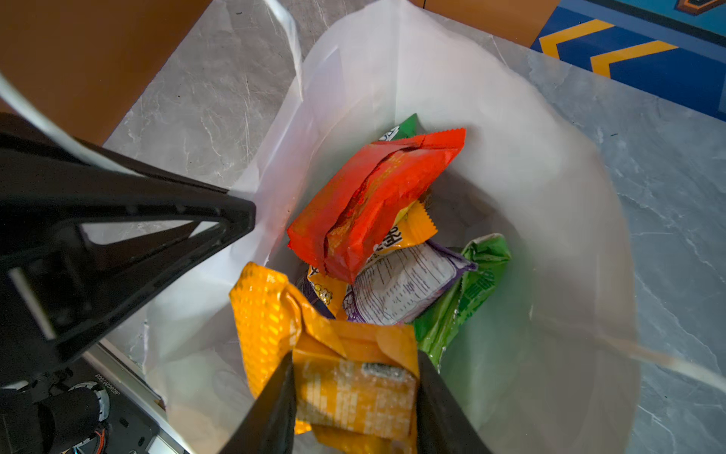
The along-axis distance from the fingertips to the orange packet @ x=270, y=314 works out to 6 millimetres.
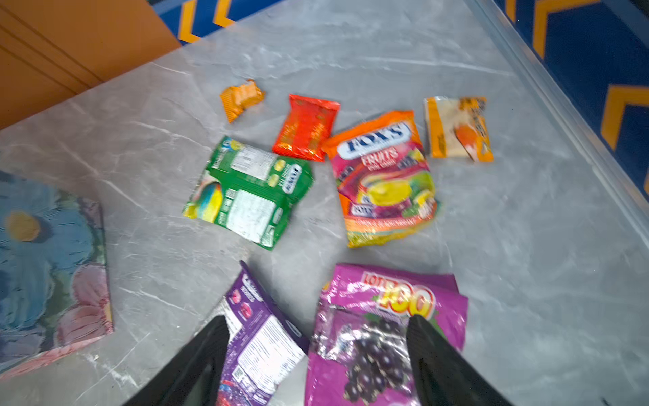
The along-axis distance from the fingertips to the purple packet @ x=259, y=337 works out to 110 millimetres.
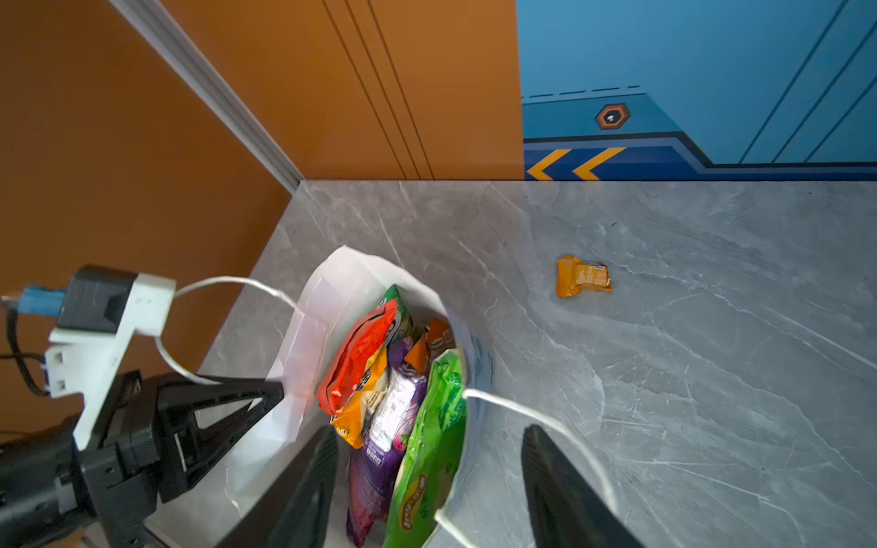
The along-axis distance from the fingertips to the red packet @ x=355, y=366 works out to 137 millimetres.
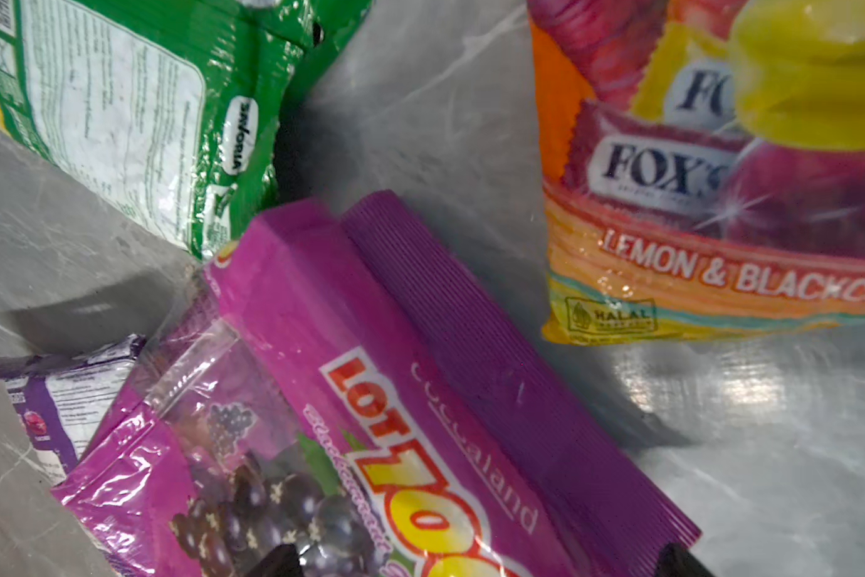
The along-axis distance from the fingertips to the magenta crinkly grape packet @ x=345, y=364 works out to 24 millimetres.
